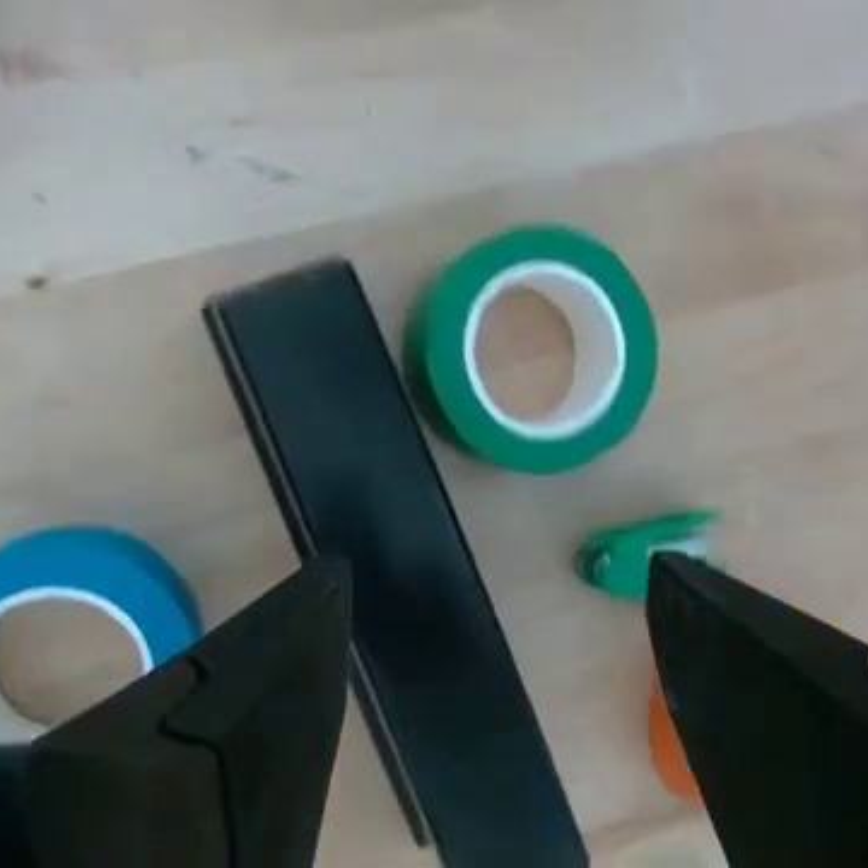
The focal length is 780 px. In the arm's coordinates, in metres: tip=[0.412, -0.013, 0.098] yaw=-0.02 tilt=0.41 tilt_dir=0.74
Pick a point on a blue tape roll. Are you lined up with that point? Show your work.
Blue tape roll: at (44, 640)
Where the gripper would land: (392, 516)
Error right in the image ≈ -0.074 m
Error up in the image ≈ -0.033 m
Image right, in the arm's axes = (cos(yaw), sin(yaw)) = (cos(-0.02), sin(-0.02)) = (1.000, -0.020)
Image up, in the arm's axes = (-sin(yaw), cos(yaw)) = (0.020, 1.000)
Move = error right · image right + error up · image up = -0.074 · (1.000, -0.020) + (-0.033) · (0.020, 1.000) = (-0.075, -0.032) m
New position = tip + move = (0.412, -0.013) + (-0.075, -0.032) = (0.337, -0.045) m
Length of the move = √((-0.075)² + (-0.032)²) = 0.082 m
Lined up (within 0.02 m)? 0.082 ≥ 0.02, so no
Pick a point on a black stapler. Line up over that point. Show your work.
Black stapler: at (394, 603)
Where the gripper would land: (392, 516)
Error right in the image ≈ -0.001 m
Error up in the image ≈ -0.018 m
Image right, in the arm's axes = (cos(yaw), sin(yaw)) = (cos(-0.02), sin(-0.02)) = (1.000, -0.020)
Image up, in the arm's axes = (-sin(yaw), cos(yaw)) = (0.020, 1.000)
Move = error right · image right + error up · image up = -0.001 · (1.000, -0.020) + (-0.018) · (0.020, 1.000) = (-0.001, -0.018) m
New position = tip + move = (0.412, -0.013) + (-0.001, -0.018) = (0.411, -0.031) m
Length of the move = √((-0.001)² + (-0.018)²) = 0.018 m
Lined up before the move (within 0.02 m)? 0.018 < 0.02, so yes
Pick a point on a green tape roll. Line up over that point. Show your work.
Green tape roll: at (534, 345)
Where the gripper would land: (392, 516)
Error right in the image ≈ 0.052 m
Error up in the image ≈ 0.039 m
Image right, in the arm's axes = (cos(yaw), sin(yaw)) = (cos(-0.02), sin(-0.02)) = (1.000, -0.020)
Image up, in the arm's axes = (-sin(yaw), cos(yaw)) = (0.020, 1.000)
Move = error right · image right + error up · image up = 0.052 · (1.000, -0.020) + 0.039 · (0.020, 1.000) = (0.053, 0.038) m
New position = tip + move = (0.412, -0.013) + (0.053, 0.038) = (0.465, 0.025) m
Length of the move = √(0.053² + 0.038²) = 0.065 m
Lined up before the move (within 0.02 m)? 0.065 ≥ 0.02, so no
